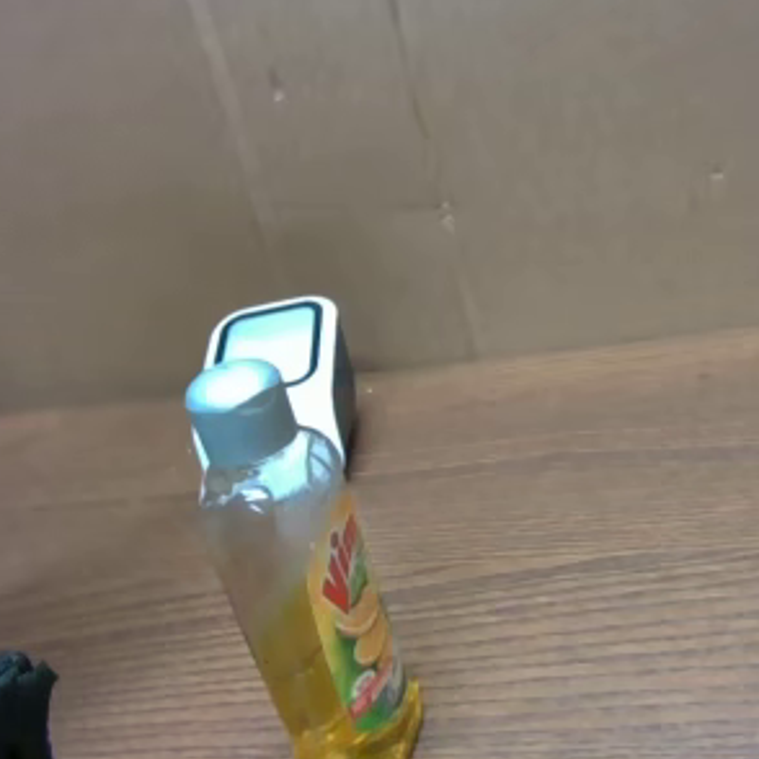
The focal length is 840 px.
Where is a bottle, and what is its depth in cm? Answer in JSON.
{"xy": [280, 517], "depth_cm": 26.2}
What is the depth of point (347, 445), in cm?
54.5
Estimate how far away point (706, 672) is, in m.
0.330
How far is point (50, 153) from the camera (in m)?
0.649
